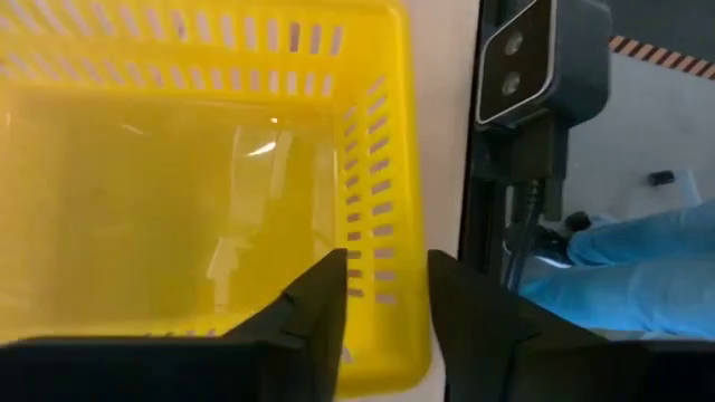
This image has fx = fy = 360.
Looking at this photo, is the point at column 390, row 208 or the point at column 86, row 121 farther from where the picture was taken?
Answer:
It would be the point at column 86, row 121.
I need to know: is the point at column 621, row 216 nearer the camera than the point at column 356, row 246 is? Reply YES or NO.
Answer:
NO.
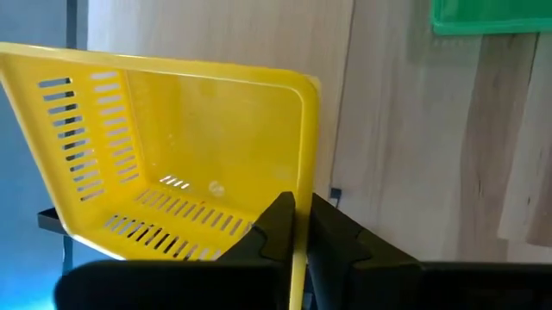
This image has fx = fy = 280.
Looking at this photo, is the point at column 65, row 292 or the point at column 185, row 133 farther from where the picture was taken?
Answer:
It would be the point at column 185, row 133.
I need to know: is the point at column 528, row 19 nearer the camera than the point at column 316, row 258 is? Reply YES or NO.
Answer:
NO.
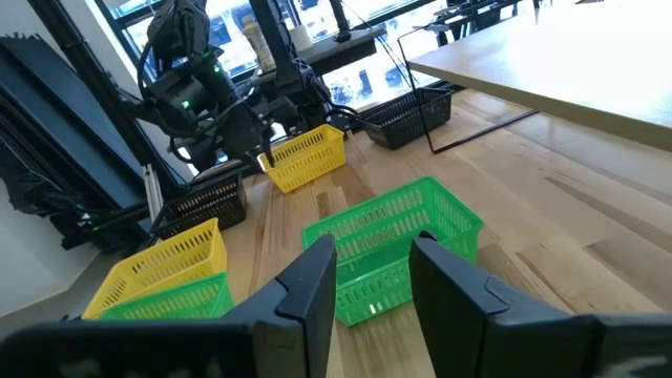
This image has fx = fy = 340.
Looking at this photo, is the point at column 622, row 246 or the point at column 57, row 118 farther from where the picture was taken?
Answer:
It would be the point at column 57, row 118.
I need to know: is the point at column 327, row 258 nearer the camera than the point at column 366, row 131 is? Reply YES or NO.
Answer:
YES.
